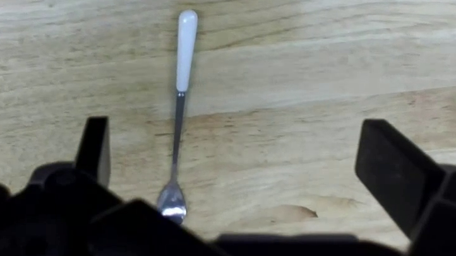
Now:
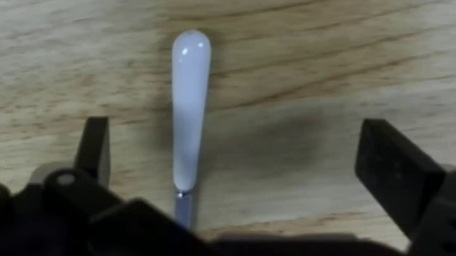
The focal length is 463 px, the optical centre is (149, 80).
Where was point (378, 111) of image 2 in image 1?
[279, 54]
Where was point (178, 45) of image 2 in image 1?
[181, 16]
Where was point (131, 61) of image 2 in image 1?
[157, 24]
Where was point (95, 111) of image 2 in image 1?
[137, 50]
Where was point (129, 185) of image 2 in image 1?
[152, 90]
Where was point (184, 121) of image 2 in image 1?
[182, 55]
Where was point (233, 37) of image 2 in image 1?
[208, 14]
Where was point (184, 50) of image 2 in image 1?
[184, 19]
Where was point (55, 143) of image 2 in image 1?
[115, 66]
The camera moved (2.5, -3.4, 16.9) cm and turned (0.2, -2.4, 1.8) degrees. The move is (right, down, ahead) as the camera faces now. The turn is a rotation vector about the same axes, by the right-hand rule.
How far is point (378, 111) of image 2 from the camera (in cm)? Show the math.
In image 1: (279, 54)
Lens distortion: small
Corrected for the turn = (279, 54) rotated by (-0.2, 2.4, -1.8) degrees = (299, 51)
Parallax in x = 299 - 378 = -79 px
Pixels from centre = 299 - 149 = 150 px
Depth = (focal length * move right - pixels from centre * move ahead) / parallax = (463 * 2.5 - 150 * 16.9) / (-79) = (1157.5 - 2535) / (-79) = -1377.5 / (-79) = 17.4 cm
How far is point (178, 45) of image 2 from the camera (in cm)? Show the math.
In image 1: (181, 16)
Lens distortion: small
Corrected for the turn = (181, 16) rotated by (-0.2, 2.4, -1.8) degrees = (199, 16)
Parallax in y = 16 - 45 = -29 px
Pixels from centre = 16 - 80 = -64 px
Depth = (focal length * move down - pixels from centre * move ahead) / parallax = (463 * (-3.4) - (-64) * 16.9) / (-29) = (-1574.2 - (-1081.6)) / (-29) = -492.6 / (-29) = 17.0 cm
